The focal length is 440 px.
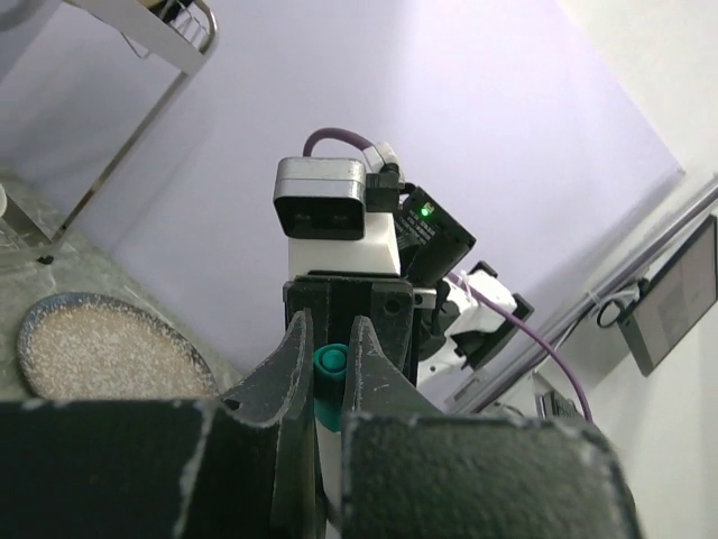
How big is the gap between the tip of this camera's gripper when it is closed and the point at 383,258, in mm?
86

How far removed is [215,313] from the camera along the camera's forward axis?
827 mm

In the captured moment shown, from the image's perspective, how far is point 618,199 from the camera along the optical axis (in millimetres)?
789

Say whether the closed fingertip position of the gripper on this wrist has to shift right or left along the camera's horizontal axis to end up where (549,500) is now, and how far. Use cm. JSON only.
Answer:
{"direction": "right", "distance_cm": 1.9}

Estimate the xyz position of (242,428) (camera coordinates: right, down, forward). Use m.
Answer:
(-0.011, 0.015, 0.042)

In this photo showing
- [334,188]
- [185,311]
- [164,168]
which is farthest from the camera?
[185,311]

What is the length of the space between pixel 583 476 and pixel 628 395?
1118 mm

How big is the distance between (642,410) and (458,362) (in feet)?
2.171

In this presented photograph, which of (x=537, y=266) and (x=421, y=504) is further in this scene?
(x=537, y=266)

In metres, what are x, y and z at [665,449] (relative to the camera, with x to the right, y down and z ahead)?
(0.691, 0.397, 0.973)

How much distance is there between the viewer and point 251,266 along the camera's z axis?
80.9 cm

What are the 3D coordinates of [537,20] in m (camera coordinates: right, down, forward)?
(0.302, -0.422, 0.728)

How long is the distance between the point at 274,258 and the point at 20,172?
0.476 meters

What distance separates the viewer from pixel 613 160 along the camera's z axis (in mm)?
774

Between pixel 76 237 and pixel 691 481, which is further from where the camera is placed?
pixel 691 481

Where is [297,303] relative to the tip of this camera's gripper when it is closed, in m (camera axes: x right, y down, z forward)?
(-0.023, -0.003, 0.063)

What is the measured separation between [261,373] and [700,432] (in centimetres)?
121.8

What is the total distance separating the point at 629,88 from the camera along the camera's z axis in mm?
752

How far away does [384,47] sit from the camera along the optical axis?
73.7 cm

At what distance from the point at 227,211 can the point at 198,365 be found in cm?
27.7

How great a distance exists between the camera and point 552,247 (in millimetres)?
805

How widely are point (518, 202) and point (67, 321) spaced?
724 mm

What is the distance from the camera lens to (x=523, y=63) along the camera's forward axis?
0.742 meters

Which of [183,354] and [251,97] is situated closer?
[183,354]

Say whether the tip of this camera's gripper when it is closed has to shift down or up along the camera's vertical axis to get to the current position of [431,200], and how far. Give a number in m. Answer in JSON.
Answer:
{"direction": "up", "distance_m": 0.065}

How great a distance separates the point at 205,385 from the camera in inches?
25.96

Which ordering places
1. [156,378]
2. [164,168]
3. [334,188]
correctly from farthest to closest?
[164,168] > [156,378] > [334,188]
